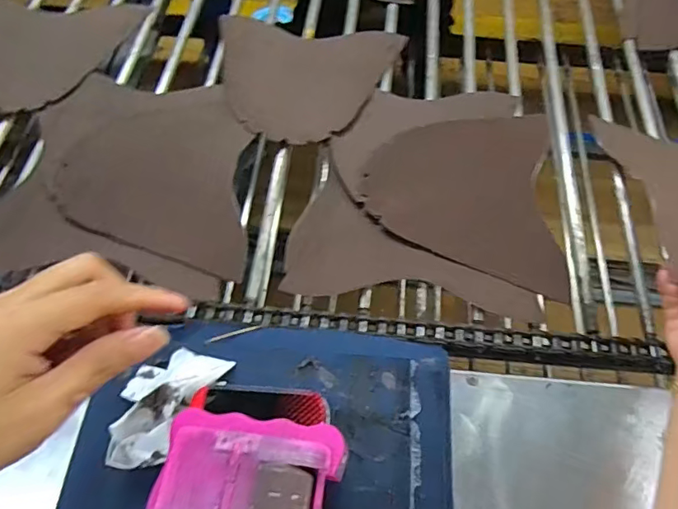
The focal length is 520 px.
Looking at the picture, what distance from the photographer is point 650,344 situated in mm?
495

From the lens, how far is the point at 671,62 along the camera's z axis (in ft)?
2.270

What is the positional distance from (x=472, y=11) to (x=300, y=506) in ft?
2.307

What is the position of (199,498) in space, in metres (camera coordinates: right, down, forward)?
(-0.080, 0.140, 0.307)

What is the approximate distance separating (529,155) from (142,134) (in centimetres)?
47.0

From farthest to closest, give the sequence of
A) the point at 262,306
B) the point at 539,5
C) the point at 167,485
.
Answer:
the point at 539,5, the point at 262,306, the point at 167,485

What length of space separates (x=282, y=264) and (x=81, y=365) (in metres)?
0.315

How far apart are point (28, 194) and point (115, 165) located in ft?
0.311

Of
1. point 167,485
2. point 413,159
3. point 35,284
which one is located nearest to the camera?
point 35,284

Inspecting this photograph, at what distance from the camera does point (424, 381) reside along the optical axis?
46.5 cm

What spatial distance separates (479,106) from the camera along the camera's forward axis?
652mm

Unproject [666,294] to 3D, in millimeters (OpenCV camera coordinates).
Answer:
(309, 38, 478)

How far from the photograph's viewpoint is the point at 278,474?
1.027ft

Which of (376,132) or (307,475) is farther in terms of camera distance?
(376,132)

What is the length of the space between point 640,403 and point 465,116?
377mm

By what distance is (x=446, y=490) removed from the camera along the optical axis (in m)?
0.427

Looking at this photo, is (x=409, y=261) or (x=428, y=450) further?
(x=409, y=261)

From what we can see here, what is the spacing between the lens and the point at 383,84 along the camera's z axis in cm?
67.7

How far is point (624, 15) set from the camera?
730 mm

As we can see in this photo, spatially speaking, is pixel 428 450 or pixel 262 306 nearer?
pixel 428 450

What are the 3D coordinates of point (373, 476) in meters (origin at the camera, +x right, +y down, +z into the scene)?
(0.029, 0.184, 0.435)

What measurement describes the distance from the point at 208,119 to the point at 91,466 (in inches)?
16.17

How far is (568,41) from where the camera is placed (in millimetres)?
716
